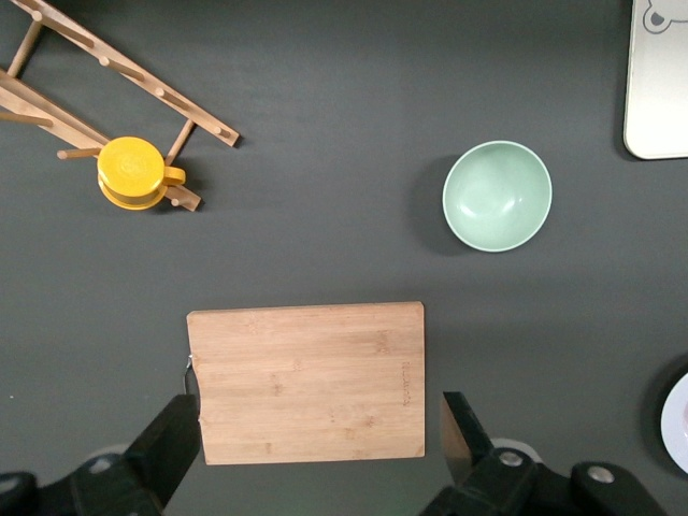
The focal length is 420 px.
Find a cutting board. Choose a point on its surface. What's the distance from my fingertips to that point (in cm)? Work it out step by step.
Where the fingertips would meet: at (321, 420), depth ≈ 16.4 cm
Cutting board: at (304, 384), depth ≈ 59.7 cm
Ahead = object depth − fingertip depth = 59.7 − 16.4 = 43.3 cm
Right of the fingertips ≈ -5.1 cm
Down from the fingertips ≈ 11.2 cm
Distance = √(ahead² + right² + down²) = √(43.3² + (-5.1)² + 11.2²) = 45.0 cm
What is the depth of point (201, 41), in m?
0.526
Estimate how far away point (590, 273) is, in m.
0.582
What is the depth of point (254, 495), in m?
0.646
